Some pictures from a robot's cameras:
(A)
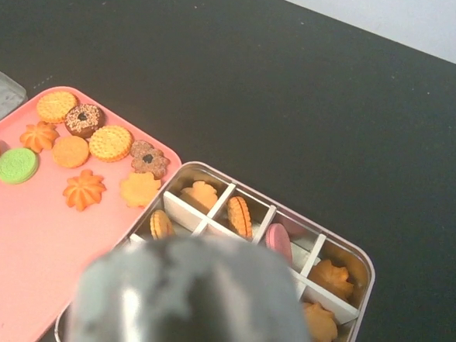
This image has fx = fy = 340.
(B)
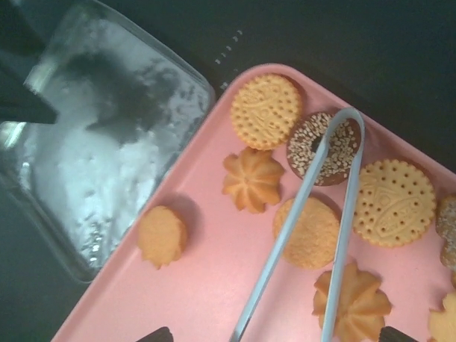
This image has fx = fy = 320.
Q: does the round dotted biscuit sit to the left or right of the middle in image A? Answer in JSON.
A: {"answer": "left"}
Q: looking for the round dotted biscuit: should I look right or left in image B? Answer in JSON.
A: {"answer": "right"}
